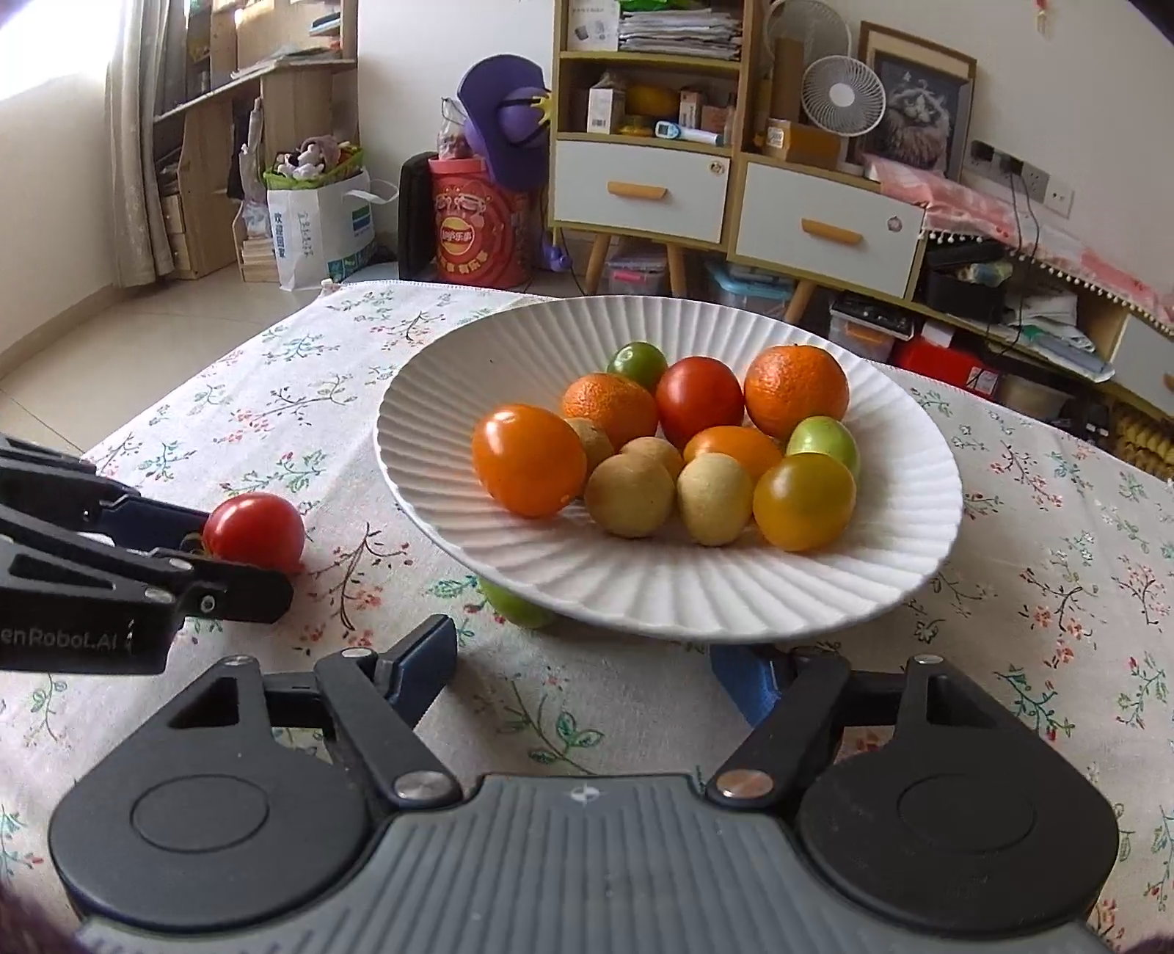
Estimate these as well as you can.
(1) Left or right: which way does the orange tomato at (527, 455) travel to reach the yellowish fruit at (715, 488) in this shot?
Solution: right
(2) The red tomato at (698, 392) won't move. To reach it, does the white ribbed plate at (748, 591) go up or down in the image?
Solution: up
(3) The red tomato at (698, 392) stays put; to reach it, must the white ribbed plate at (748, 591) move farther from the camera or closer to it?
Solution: farther
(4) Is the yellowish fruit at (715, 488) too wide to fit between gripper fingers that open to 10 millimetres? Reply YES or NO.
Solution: YES
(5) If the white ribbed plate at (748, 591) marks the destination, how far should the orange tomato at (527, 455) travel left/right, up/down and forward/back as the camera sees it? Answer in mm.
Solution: right by 56; down by 35; back by 18
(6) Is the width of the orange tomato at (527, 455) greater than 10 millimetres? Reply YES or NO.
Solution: YES
